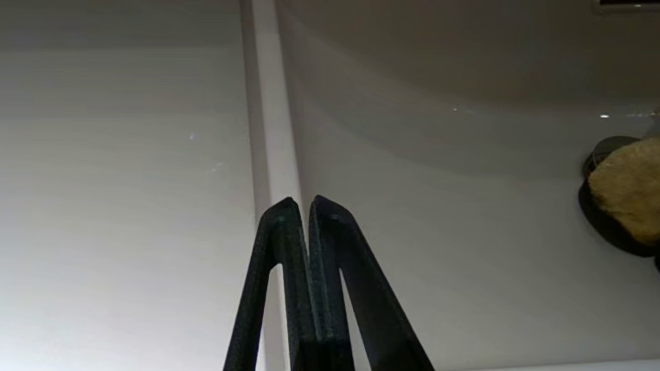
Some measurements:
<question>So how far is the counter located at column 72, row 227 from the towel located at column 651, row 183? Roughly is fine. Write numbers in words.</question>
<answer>thirty-nine centimetres</answer>
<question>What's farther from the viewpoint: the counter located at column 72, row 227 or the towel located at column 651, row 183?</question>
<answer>the towel</answer>
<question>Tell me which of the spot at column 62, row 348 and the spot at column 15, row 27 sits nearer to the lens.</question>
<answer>the spot at column 62, row 348</answer>
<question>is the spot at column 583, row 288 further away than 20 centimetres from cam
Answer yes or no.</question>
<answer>yes</answer>
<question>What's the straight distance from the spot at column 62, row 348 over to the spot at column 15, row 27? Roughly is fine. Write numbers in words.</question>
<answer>thirty centimetres</answer>
